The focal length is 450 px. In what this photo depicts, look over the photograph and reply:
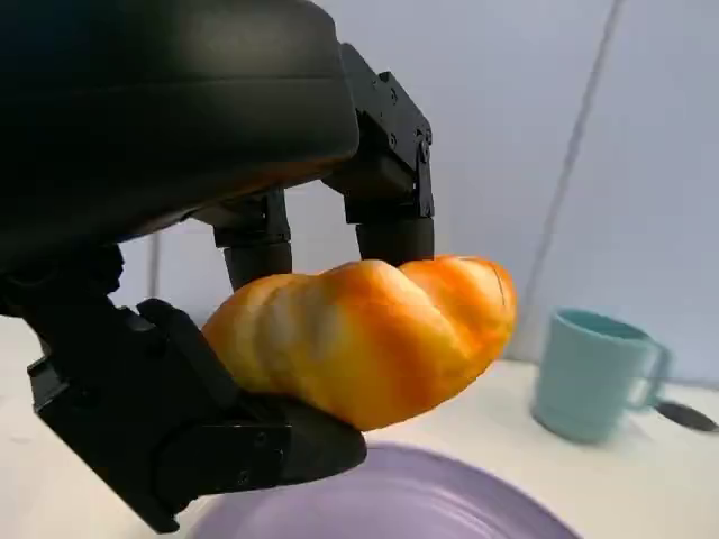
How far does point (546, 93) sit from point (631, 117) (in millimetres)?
86

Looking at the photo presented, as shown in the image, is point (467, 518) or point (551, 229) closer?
point (467, 518)

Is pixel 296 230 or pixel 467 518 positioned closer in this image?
pixel 467 518

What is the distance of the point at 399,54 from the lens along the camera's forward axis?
38.4 centimetres

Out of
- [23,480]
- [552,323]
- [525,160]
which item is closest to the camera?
[23,480]

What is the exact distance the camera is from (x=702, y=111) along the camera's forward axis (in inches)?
16.07

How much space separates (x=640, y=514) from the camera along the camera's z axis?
0.920 feet

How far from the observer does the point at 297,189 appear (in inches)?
16.29

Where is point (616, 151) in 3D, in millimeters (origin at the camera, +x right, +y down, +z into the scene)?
(239, -115, 418)

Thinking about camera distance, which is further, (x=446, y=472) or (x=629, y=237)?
(x=629, y=237)

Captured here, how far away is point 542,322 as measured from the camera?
1.557 ft

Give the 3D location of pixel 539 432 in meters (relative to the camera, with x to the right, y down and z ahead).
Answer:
(0.141, 0.131, 0.356)

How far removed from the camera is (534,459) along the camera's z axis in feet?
1.049

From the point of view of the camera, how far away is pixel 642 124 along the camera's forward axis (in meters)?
0.410

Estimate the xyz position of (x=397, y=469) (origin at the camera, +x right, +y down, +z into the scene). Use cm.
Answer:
(1.9, 11.9, 26.2)

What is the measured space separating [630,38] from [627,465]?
1.180 ft

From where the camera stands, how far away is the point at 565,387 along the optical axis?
1.136 ft

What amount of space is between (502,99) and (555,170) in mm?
86

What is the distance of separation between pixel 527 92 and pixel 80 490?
0.437 m

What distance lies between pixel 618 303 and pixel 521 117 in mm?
227

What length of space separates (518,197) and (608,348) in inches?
6.78

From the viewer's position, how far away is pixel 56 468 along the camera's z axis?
22.9 cm

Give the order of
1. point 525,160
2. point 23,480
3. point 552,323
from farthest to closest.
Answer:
point 525,160, point 552,323, point 23,480
